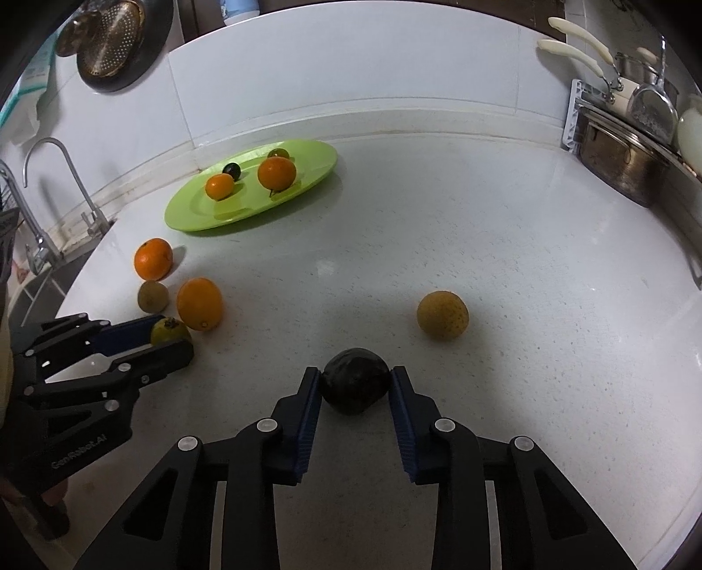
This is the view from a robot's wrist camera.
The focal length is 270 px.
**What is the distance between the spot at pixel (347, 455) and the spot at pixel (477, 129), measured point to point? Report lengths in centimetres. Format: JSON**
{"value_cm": 50.1}

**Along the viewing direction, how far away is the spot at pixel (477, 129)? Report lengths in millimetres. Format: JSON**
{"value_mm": 366}

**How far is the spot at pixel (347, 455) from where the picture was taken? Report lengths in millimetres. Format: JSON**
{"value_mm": 109}

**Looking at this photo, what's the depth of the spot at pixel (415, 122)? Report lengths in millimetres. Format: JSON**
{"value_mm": 363}

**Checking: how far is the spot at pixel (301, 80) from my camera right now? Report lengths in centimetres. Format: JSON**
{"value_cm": 30.6}

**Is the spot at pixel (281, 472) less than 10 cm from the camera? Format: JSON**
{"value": true}

